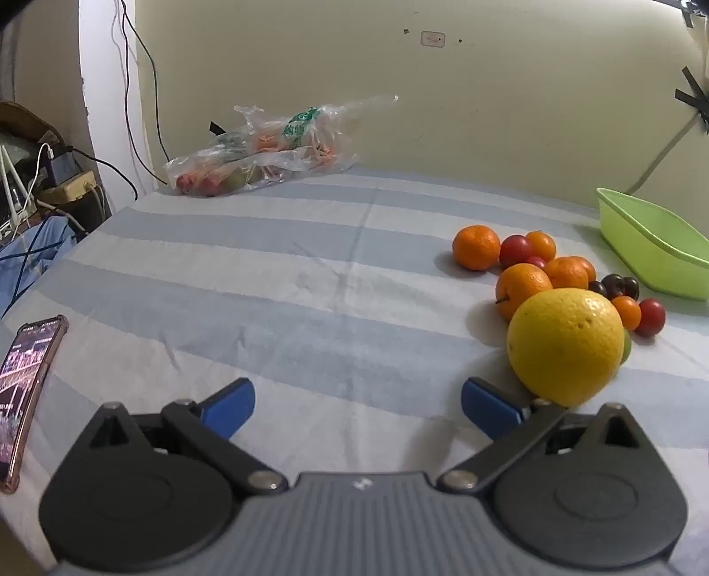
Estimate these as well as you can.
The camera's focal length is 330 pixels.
Query: If you stretched a string from point (489, 130) straight to point (152, 270), how long would it be? Round it.
Result: Somewhere around 47 cm.
Query: Give a pixel on a striped tablecloth, and its distance along the optical axis in centimeters. (Use "can't see it" if it's out of view.)
Result: (275, 301), 22 cm
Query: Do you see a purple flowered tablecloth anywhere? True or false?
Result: false
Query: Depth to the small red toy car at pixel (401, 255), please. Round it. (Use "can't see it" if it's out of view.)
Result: can't see it
Query: Point to the large yellow citrus, then give the depth in centimeters. (Use "can't see it" if it's out of view.)
Result: (566, 340), 13 cm
